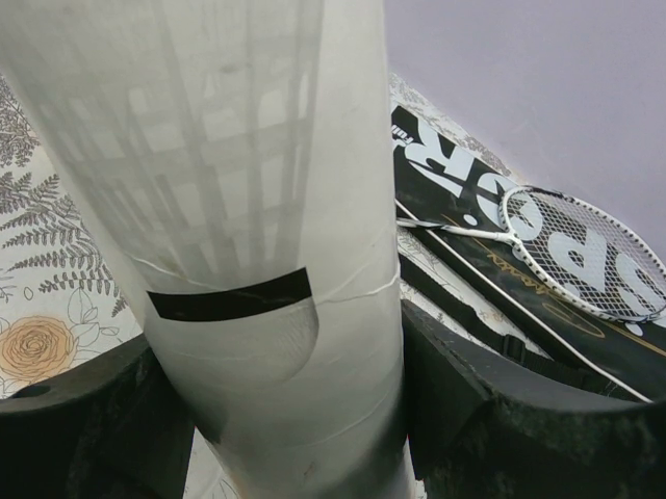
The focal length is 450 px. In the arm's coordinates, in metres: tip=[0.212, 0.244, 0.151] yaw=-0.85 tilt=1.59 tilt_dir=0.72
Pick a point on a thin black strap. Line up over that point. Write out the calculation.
Thin black strap: at (449, 301)
Going straight down, the gripper lands at: (211, 444)
Offset right in the picture ~ 0.192 m
Offset up in the picture ~ 0.143 m
Picture right, in the arm's axes = (cos(yaw), sin(yaw)) = (cos(-0.85), sin(-0.85)) = (0.660, -0.751)
Picture up, in the arm's axes = (-sin(yaw), cos(yaw)) = (0.751, 0.660)
Move = offset right * picture right + offset up * picture up = 0.192 * (0.660, -0.751) + 0.143 * (0.751, 0.660) = (0.234, -0.050) m
New position = tip + move = (0.212, 0.244) + (0.234, -0.050) = (0.446, 0.194) m
Length of the move = sqrt(0.234**2 + (-0.050)**2) = 0.239 m
Lined up before moving (within 0.02 m)? 0.239 >= 0.02, so no
